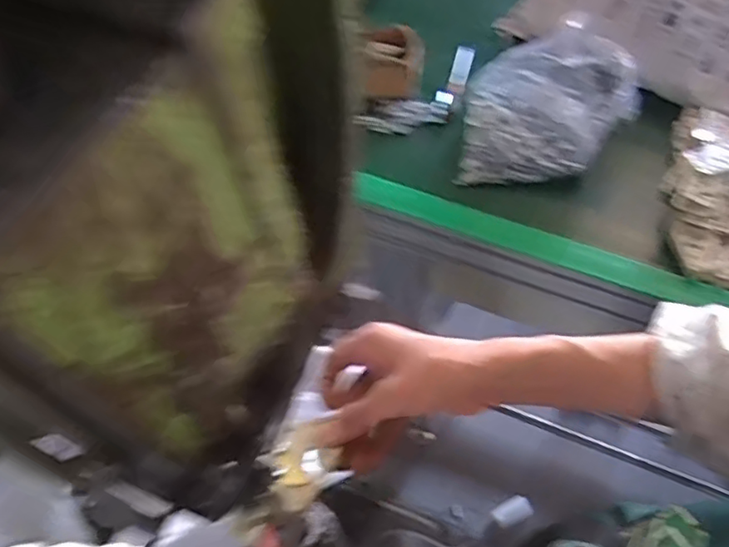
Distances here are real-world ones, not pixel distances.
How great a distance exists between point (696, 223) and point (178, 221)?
0.69m

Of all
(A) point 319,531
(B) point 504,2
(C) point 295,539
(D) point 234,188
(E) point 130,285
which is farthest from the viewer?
(B) point 504,2

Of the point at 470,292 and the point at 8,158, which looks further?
the point at 470,292

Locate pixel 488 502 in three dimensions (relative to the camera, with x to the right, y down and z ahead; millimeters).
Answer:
(283, 523, 1354)

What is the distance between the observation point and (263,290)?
244mm

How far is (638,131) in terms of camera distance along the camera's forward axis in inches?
33.62

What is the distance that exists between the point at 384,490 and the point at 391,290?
21.07 inches

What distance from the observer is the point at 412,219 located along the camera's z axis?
0.82 metres

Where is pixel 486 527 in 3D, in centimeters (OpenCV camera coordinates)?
(27.9, 58.4, 135.8)

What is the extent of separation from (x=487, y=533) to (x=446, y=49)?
101.3 cm

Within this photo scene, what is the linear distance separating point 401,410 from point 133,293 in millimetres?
242

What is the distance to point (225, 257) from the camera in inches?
8.44

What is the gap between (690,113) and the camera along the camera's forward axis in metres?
0.84

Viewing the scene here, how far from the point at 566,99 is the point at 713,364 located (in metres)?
0.57

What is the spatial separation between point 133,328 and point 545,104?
0.78m

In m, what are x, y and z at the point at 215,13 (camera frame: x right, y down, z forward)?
(-0.038, -0.067, 0.180)

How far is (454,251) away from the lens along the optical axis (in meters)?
0.83

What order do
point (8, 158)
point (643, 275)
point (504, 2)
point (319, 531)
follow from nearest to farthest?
point (8, 158)
point (319, 531)
point (643, 275)
point (504, 2)

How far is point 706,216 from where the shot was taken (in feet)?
2.32

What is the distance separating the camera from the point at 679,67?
33.38 inches

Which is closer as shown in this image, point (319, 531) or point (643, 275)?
point (319, 531)

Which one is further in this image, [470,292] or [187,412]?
[470,292]

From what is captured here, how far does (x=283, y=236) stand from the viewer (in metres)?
0.24
